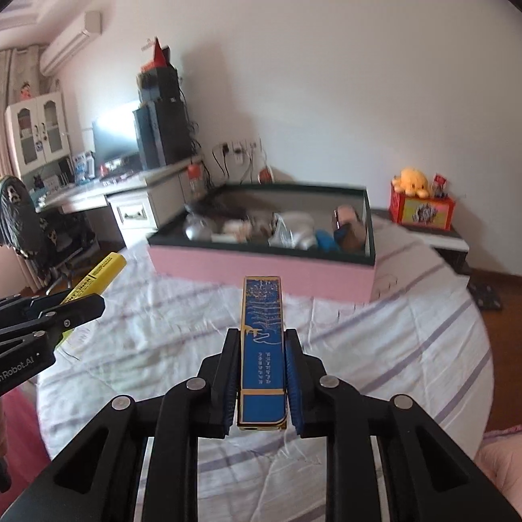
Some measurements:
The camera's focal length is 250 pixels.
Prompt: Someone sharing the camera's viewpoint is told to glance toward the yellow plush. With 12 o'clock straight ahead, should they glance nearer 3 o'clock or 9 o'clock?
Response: 3 o'clock

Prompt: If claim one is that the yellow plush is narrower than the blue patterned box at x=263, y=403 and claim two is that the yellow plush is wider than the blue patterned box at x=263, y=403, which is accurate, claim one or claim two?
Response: claim two

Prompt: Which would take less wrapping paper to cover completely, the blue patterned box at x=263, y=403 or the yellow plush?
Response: the blue patterned box

